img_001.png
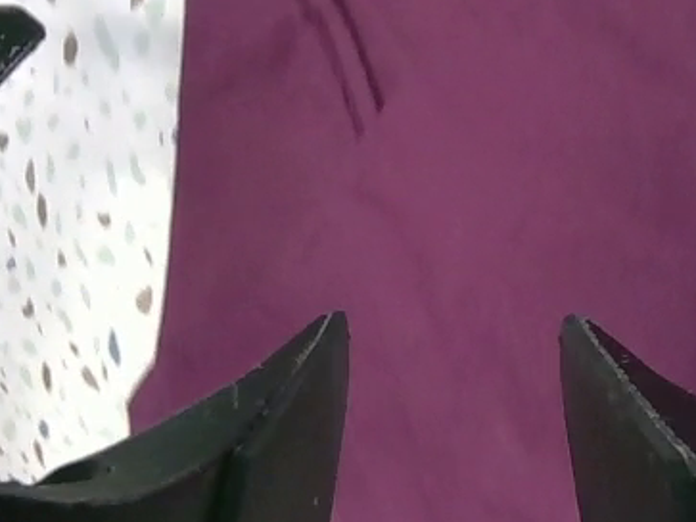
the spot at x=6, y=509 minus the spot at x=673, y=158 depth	-6 inches
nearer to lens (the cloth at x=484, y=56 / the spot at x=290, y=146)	the cloth at x=484, y=56
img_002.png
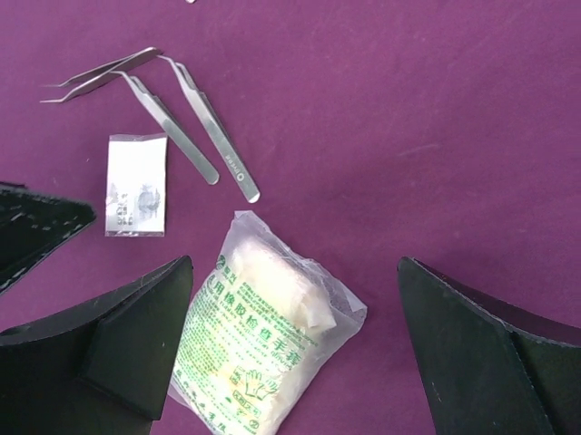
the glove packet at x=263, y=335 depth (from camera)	7 inches
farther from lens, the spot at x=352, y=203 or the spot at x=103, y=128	the spot at x=103, y=128
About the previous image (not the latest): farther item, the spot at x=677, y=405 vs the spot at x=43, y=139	the spot at x=43, y=139
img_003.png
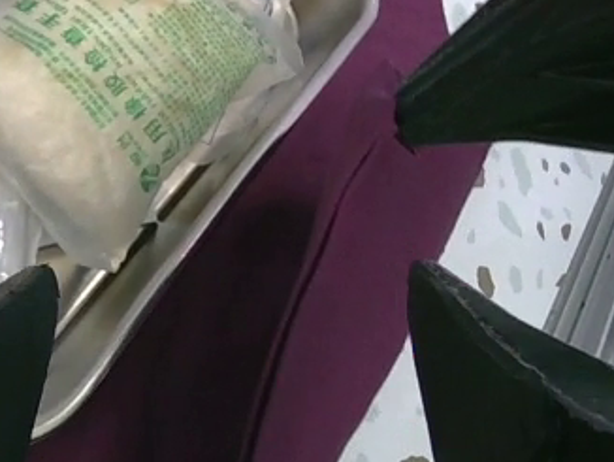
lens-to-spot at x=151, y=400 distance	10 inches
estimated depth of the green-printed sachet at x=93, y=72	8 inches
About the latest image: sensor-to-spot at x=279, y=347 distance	11 inches
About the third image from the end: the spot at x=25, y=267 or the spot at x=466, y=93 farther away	the spot at x=25, y=267
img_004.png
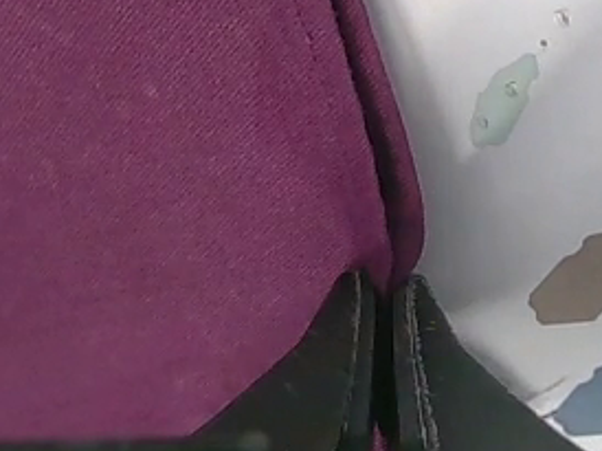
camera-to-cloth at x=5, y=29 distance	5 inches
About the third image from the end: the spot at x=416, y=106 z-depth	7 inches
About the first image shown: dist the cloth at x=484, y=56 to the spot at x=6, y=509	9 inches
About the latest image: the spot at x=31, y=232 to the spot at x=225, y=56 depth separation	1 inch
